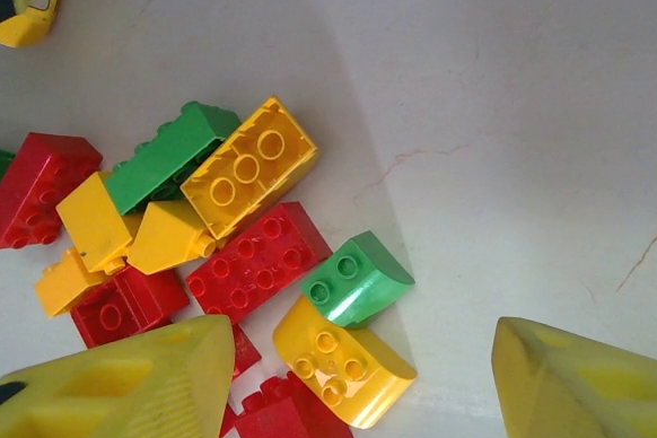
1. what sideways move puts the gripper in line with the green round-topped brick at (358,279)?
To line the gripper up with the green round-topped brick at (358,279), it needs to move 0.002 meters left.
2. If the end effector should aim straight at the yellow round-topped brick at (343,360), what in-plane move is needed?
Aligning the claw with the yellow round-topped brick at (343,360) in the gripper's own frame takes 0.008 meters left and 0.080 meters down.
3. Question for the scene: gripper goes 0.2 meters ahead in its facing direction — is the green round-topped brick at (358,279) still beyond it?
no
